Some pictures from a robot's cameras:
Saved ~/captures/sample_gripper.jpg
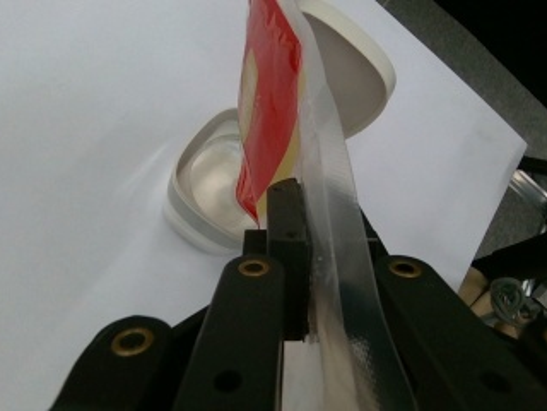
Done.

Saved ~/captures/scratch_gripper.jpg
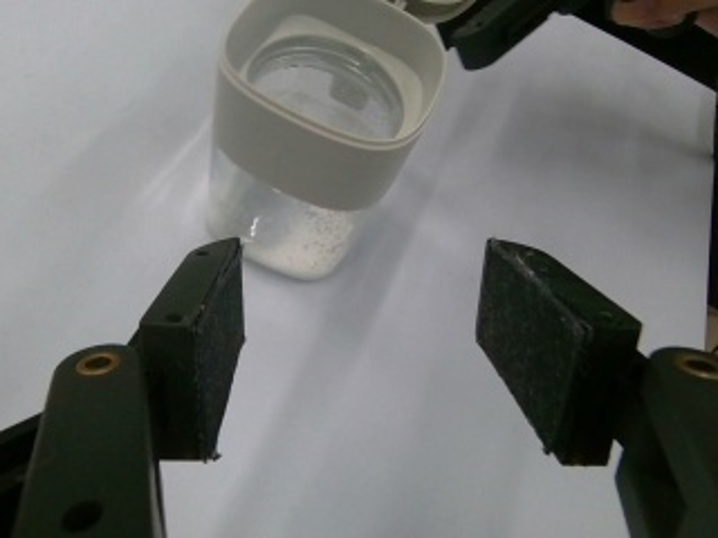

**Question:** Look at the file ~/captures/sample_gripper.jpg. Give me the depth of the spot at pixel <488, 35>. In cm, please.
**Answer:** Maybe 123.2cm.

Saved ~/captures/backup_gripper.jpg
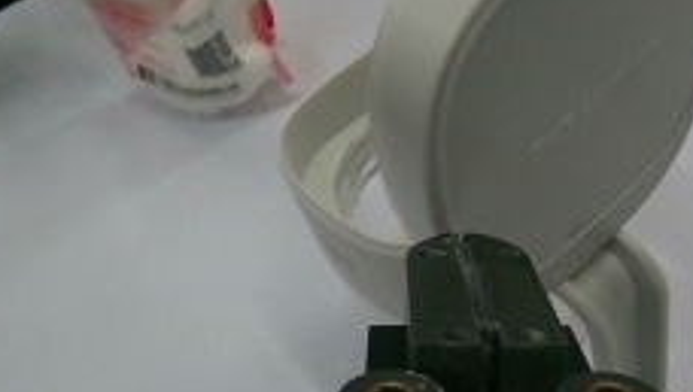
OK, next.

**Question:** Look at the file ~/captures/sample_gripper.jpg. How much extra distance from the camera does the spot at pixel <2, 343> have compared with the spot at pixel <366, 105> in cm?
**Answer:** Depth difference is 5.5cm.

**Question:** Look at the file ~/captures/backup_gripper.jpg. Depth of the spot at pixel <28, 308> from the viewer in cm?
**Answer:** Around 33.0cm.

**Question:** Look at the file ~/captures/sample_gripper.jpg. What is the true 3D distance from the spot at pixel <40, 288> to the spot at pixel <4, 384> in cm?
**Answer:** Around 6.4cm.

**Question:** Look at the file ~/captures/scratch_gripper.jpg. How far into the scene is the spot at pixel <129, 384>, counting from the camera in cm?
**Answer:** The depth is 6.4cm.

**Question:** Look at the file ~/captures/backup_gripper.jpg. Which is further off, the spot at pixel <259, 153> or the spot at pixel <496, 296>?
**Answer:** The farther one is the spot at pixel <259, 153>.

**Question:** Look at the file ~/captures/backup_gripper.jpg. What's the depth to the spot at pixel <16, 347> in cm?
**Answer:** It's roughly 31.5cm from the lens.

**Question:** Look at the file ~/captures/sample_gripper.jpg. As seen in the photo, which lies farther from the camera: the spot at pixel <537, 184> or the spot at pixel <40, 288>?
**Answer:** I'd go with the spot at pixel <537, 184>.

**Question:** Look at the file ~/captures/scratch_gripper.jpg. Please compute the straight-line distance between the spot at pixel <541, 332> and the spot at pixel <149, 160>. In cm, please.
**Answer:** Best guess: 22.1cm.

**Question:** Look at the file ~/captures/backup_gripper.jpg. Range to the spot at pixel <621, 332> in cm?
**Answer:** The camera is 15.4cm from the spot at pixel <621, 332>.

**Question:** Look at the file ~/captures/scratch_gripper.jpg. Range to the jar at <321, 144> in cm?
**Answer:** 15.2cm or so.

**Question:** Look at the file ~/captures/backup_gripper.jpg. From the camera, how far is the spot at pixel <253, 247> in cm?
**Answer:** Looks like 31.0cm.

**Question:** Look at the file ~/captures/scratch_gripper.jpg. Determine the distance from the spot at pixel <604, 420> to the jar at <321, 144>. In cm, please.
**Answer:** It comes to 10.8cm.

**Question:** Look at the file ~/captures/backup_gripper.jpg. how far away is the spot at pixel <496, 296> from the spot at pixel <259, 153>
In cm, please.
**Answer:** Looks like 27.1cm.

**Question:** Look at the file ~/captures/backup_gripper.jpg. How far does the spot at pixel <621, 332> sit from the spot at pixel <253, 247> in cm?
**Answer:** It's about 19.1cm.

